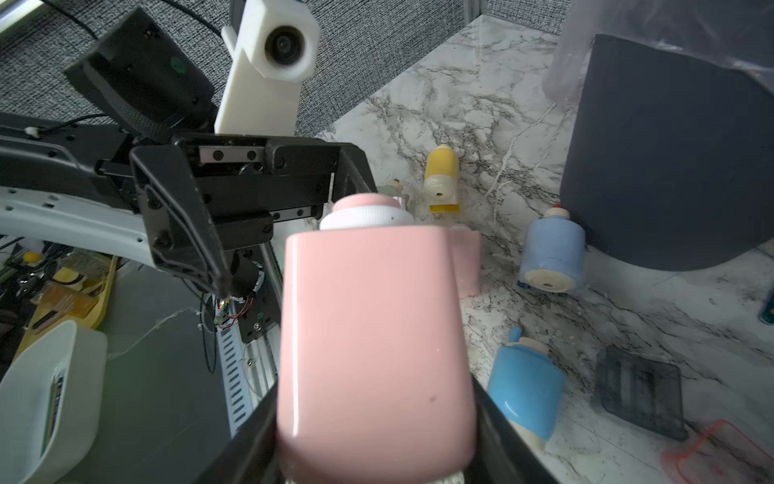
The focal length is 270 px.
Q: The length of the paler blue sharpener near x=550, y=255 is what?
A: The actual length of the paler blue sharpener near x=550, y=255 is close to 94 mm.
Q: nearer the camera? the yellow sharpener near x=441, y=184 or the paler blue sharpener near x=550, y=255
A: Depth-wise, of the yellow sharpener near x=441, y=184 and the paler blue sharpener near x=550, y=255, the nearer is the paler blue sharpener.
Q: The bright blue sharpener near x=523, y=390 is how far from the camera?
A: The camera sees the bright blue sharpener near x=523, y=390 at a depth of 237 mm.
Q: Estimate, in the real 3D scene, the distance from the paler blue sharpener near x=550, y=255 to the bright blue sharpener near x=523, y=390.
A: Going straight from the paler blue sharpener near x=550, y=255 to the bright blue sharpener near x=523, y=390 covers 125 mm.
